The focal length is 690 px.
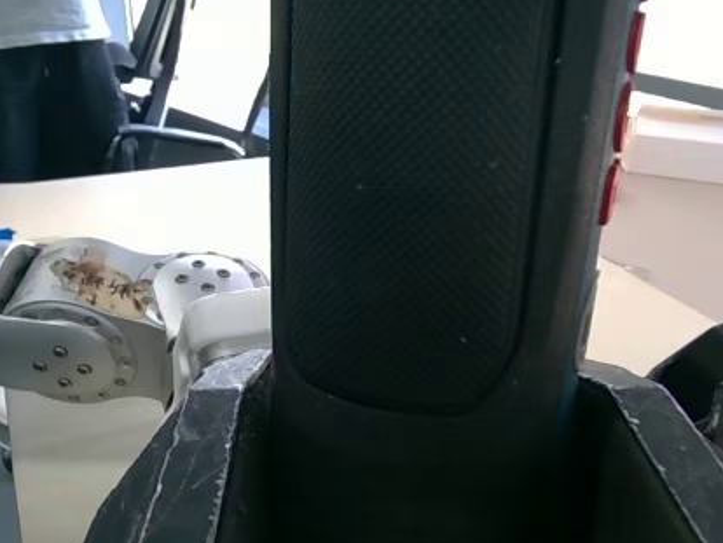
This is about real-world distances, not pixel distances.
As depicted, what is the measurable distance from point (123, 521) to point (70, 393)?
0.771 feet

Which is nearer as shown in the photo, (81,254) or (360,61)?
(360,61)

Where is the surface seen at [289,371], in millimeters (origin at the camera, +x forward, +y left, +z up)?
(71, 7, -10)

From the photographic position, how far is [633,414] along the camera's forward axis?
2.79 inches

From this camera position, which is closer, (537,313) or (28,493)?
(537,313)

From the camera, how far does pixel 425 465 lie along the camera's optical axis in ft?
0.223

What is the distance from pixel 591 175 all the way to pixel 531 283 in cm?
1.1

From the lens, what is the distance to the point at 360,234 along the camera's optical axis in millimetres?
63

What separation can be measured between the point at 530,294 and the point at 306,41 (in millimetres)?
31

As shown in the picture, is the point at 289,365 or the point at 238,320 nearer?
the point at 289,365

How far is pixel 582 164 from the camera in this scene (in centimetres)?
6.2

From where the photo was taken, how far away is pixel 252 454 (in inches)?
2.89

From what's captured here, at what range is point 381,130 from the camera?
2.40 inches

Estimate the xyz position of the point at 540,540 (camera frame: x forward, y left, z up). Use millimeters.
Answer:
(75, -20, -30)

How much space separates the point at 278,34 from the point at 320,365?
3.2 centimetres

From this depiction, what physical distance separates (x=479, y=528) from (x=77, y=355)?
0.228m

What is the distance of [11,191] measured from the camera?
597 mm

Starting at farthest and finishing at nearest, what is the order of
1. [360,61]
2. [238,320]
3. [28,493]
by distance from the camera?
[28,493], [238,320], [360,61]

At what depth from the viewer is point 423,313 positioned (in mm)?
63

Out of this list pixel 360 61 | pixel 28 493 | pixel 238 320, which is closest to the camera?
pixel 360 61

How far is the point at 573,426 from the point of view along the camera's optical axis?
77mm

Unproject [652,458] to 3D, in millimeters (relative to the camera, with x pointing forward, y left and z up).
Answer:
(64, -28, -18)
